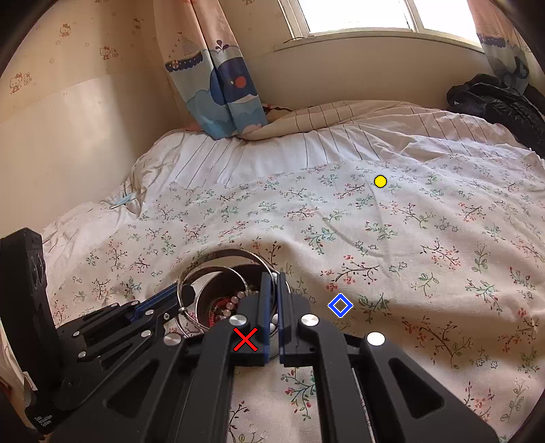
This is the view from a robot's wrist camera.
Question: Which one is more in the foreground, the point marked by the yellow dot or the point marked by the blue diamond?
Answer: The point marked by the blue diamond

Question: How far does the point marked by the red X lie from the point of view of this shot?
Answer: 7.3 centimeters

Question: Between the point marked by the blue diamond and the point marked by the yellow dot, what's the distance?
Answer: 25.7 centimeters

